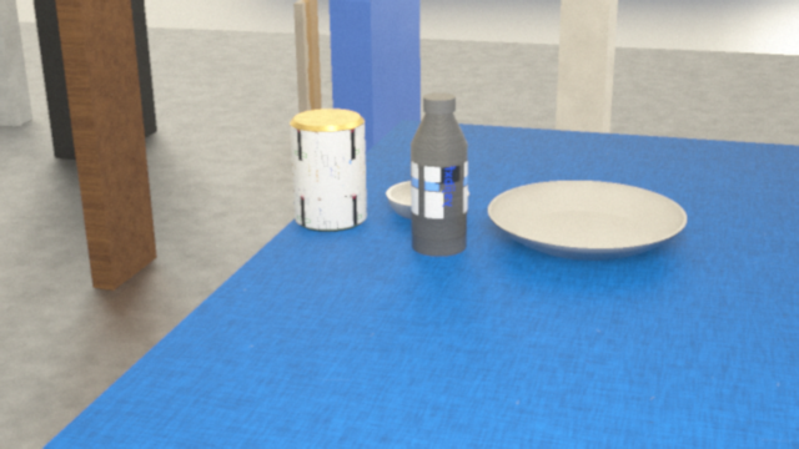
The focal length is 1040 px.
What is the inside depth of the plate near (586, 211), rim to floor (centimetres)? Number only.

2.3

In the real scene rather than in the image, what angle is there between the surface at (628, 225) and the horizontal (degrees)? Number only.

1

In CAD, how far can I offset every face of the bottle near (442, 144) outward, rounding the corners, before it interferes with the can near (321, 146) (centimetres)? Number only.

6.8

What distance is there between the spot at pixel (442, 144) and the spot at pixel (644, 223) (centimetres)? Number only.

23.9

